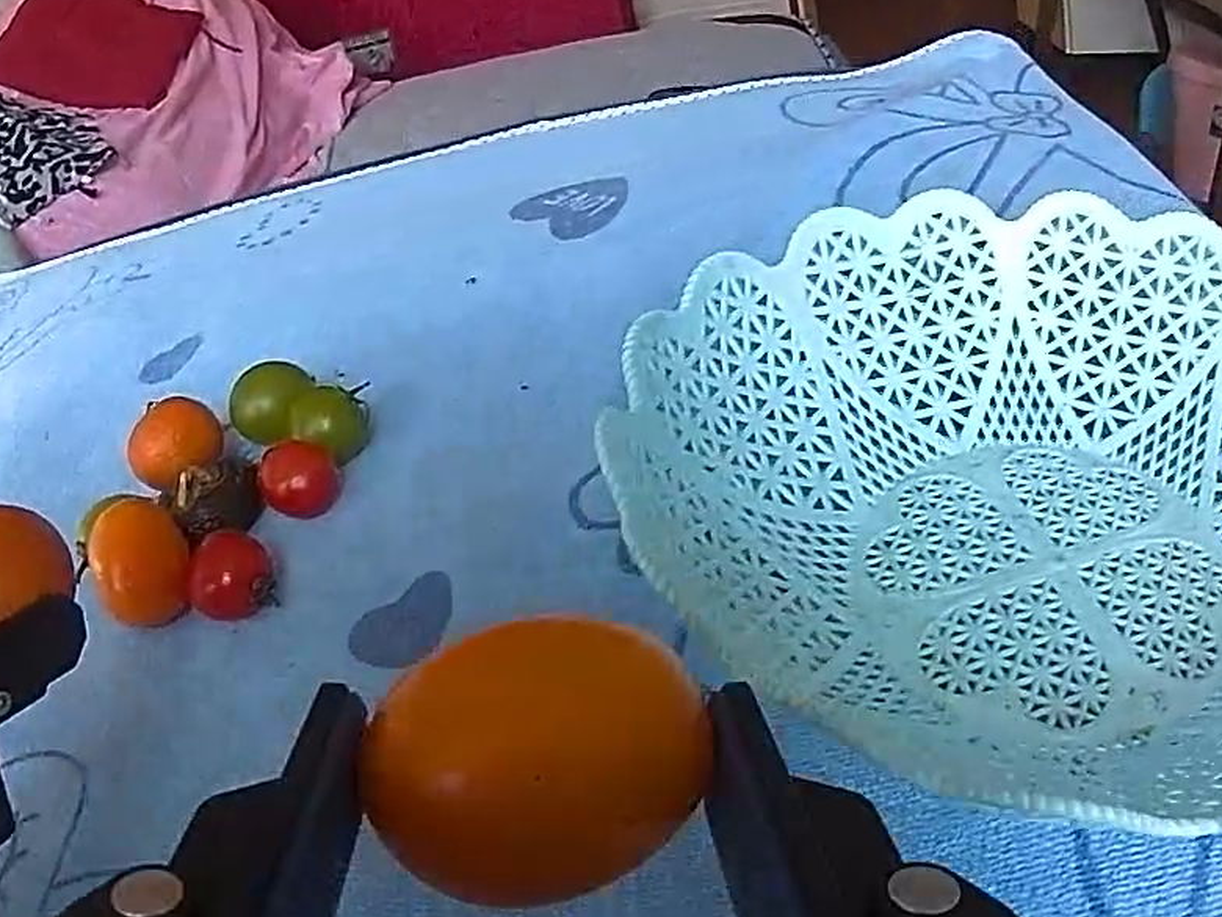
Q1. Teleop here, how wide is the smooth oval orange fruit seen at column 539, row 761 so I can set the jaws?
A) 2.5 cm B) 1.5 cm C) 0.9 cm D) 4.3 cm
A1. D)

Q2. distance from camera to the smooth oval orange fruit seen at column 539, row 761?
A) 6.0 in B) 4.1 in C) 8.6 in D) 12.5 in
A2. B)

